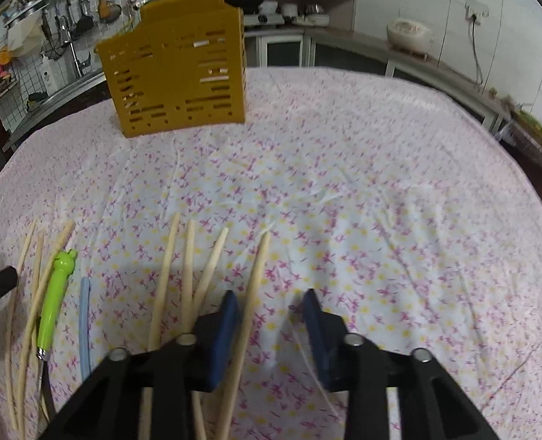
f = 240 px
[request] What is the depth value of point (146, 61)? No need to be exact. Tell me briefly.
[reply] It's about 172 mm away.
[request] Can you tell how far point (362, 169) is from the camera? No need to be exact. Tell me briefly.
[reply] Depth: 195 mm.
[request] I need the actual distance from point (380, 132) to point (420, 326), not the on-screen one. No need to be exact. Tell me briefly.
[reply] It's about 211 mm.
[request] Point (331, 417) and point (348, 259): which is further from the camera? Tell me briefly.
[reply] point (348, 259)
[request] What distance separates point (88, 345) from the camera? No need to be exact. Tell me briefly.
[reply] Roughly 99 mm from the viewpoint.
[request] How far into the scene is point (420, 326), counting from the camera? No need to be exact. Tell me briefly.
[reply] Depth: 110 mm.
